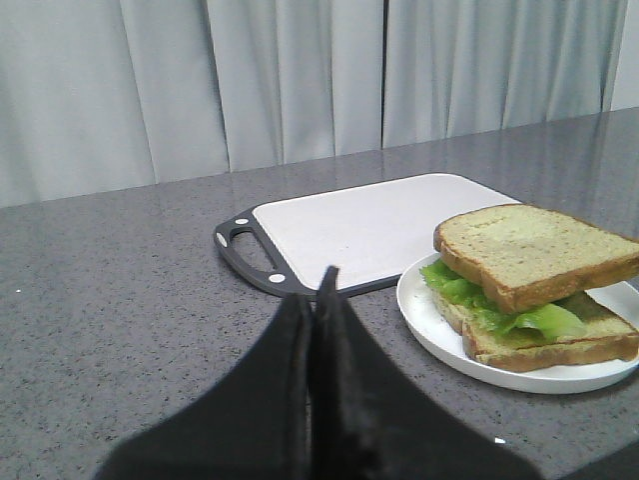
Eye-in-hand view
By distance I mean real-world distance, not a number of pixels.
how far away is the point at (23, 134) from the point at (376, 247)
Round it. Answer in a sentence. A string stretched from the point at (376, 247) to the point at (23, 134) would measure 52 cm.
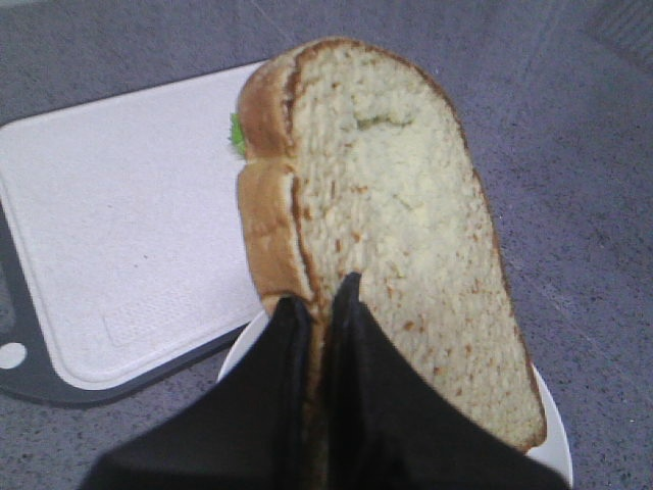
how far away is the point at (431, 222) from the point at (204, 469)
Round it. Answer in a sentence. A string stretched from the point at (204, 469) to the point at (431, 222) would measure 12 cm.
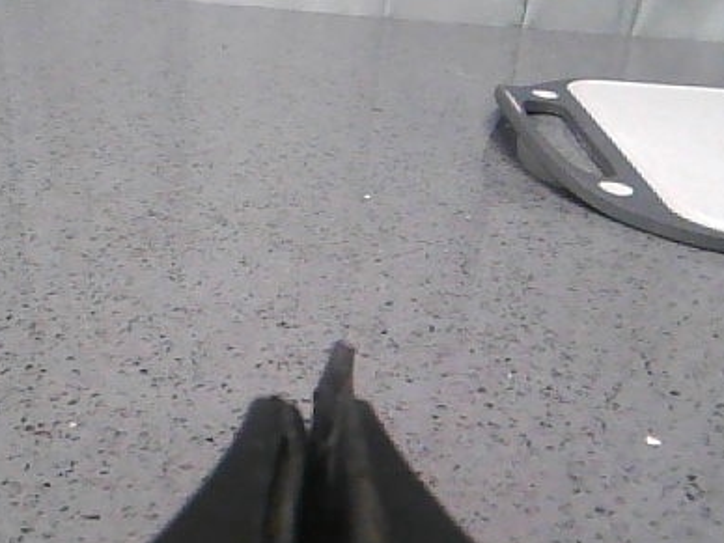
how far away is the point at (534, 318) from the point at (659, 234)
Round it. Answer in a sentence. A string stretched from the point at (659, 234) to the point at (534, 318) would measure 11 cm.
